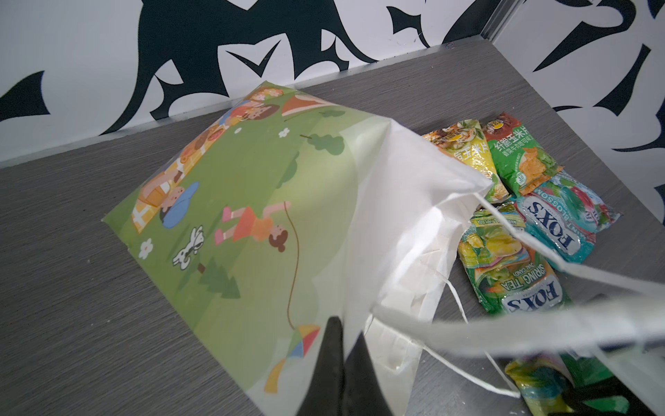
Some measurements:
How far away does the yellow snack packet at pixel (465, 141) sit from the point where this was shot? Close to 0.349 meters.
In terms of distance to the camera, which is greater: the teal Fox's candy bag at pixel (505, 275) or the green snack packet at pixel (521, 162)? The green snack packet is deeper.
